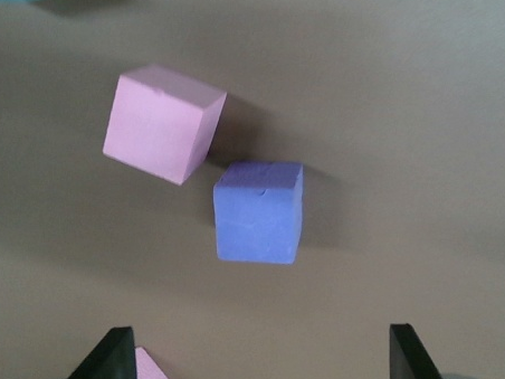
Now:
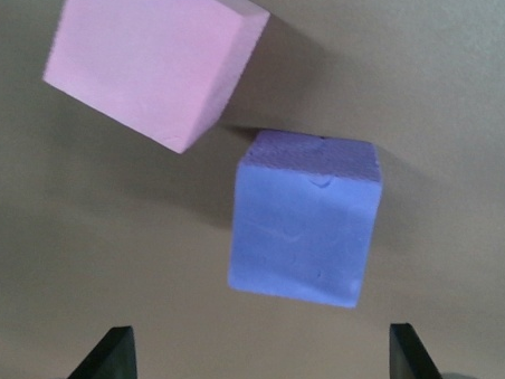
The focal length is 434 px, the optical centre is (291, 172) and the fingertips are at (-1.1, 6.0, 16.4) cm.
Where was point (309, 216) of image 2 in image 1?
[256, 212]
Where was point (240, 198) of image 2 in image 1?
[217, 207]
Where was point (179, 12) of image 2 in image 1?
[170, 111]
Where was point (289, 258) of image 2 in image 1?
[250, 238]
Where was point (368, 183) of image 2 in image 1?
[286, 190]
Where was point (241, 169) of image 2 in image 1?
[215, 190]
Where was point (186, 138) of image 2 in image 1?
[183, 175]
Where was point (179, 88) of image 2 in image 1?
[175, 150]
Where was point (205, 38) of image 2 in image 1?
[185, 123]
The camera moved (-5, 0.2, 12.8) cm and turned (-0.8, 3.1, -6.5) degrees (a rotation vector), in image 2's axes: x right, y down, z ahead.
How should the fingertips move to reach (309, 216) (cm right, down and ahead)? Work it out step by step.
Same point in image 1: (256, 212)
Lens distortion: small
With the camera's turn undone = (256, 212) rotated by (0.8, -3.1, 6.5) degrees = (228, 201)
Shift in x = 228 - 309 = -81 px
Pixels from centre = 228 - 291 = -63 px
Depth = (focal length * move right - pixels from centre * move ahead) / shift = (434 * (-5) - (-63) * 12.8) / (-81) = (-2170 - (-806.4)) / (-81) = -1363.6 / (-81) = 16.8 cm
Right of the camera = (x - centre x) * depth / focal length = (309 - 291) * 16.8 / 434 = 0.7 cm
Down from the camera = (y - centre y) * depth / focal length = (216 - 172) * 16.8 / 434 = 1.7 cm
Offset = (right, down, depth) - fingertips = (0.7, 1.7, 16.8) - (-1.1, 6.0, 16.4) = (1.8, -4.3, 0.4) cm
If I closed now, would that point be between the fingertips? no
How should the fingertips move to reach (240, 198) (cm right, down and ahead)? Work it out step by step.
Same point in image 1: (217, 207)
Lens distortion: small
With the camera's turn undone = (217, 207) rotated by (0.8, -3.1, 6.5) degrees = (190, 191)
Shift in x = 190 - 240 = -50 px
Pixels from centre = 190 - 291 = -101 px
Depth = (focal length * move right - pixels from centre * move ahead) / shift = (434 * (-5) - (-101) * 12.8) / (-50) = (-2170 - (-1292.8)) / (-50) = -877.2 / (-50) = 17.5 cm
Right of the camera = (x - centre x) * depth / focal length = (240 - 291) * 17.5 / 434 = -2.1 cm
Down from the camera = (y - centre y) * depth / focal length = (198 - 172) * 17.5 / 434 = 1.0 cm
Offset = (right, down, depth) - fingertips = (-2.1, 1.0, 17.5) - (-1.1, 6.0, 16.4) = (-1.0, -5.0, 1.1) cm
If I closed now, would that point be between the fingertips? no
